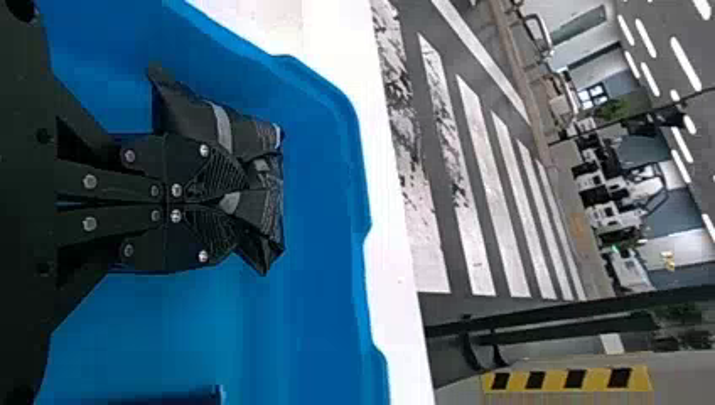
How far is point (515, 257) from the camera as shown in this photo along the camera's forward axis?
3.281m

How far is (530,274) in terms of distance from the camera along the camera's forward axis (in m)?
3.490

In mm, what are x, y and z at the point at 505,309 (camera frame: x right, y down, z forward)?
(1054, 804, 2699)

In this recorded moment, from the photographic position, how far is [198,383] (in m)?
0.217

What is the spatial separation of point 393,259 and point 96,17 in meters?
0.331

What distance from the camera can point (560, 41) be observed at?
7.019 meters

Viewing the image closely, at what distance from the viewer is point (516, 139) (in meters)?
5.044

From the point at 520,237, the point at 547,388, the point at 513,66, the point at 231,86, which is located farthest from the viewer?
the point at 513,66

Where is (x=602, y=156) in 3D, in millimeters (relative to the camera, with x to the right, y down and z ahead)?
(4560, -853, 6896)

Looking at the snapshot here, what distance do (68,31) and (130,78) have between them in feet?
0.127

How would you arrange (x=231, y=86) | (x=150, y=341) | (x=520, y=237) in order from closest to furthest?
(x=150, y=341) < (x=231, y=86) < (x=520, y=237)

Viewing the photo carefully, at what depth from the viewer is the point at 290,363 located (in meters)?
0.255

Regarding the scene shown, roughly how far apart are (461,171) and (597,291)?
15.687 ft

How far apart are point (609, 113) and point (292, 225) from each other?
7.909m

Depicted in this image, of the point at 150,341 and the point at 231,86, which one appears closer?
the point at 150,341

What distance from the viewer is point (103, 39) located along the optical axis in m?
0.209

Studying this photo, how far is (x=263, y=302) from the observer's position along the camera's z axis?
0.267 meters

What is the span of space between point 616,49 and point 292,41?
808.6cm

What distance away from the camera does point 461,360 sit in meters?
1.958

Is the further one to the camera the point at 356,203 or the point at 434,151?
the point at 434,151

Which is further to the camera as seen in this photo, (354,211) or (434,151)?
(434,151)

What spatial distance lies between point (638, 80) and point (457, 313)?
6638 millimetres

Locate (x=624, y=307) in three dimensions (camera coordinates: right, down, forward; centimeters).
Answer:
(78.0, 31.8, 107.9)
